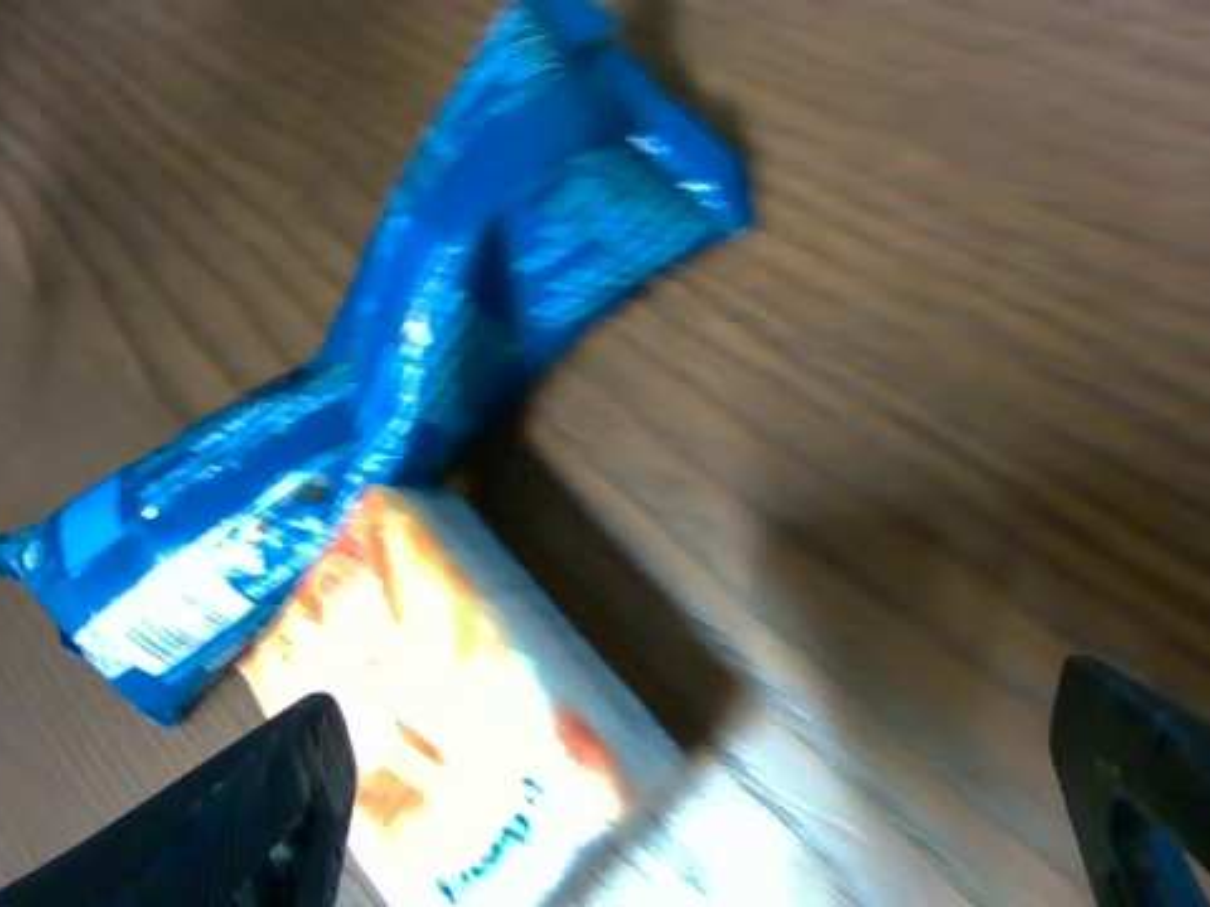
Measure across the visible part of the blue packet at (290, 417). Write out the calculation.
Physical span ≈ 16.9 cm
Edges: (59, 624), (659, 89)
Span in pixels = sqrt((659 - 59)^2 + (624 - 89)^2) = 804 px
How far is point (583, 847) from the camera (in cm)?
12.3
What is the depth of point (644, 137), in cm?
14.9
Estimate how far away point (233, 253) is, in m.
0.216
